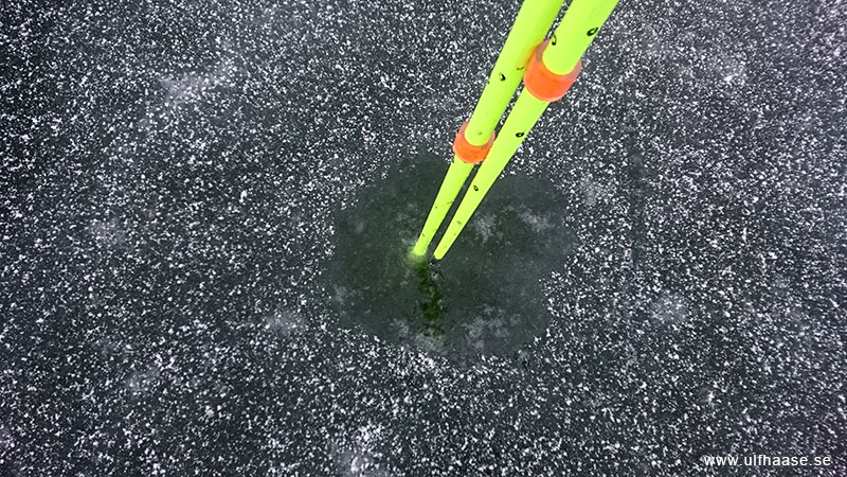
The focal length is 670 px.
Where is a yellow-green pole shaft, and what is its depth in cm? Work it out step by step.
Pixel: (493, 163)
Endpoints: (436, 259), (534, 98)
Apparent size = sqrt((534 - 436)^2 + (259 - 98)^2) = 188 px
Actual size ≈ 27.0 cm
Depth = focal length * actual size / apparent size = 670 * 27.0 / 188 = 96.2 cm
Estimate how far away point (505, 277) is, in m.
1.494
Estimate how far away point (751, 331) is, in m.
1.481
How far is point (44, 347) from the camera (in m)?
1.373
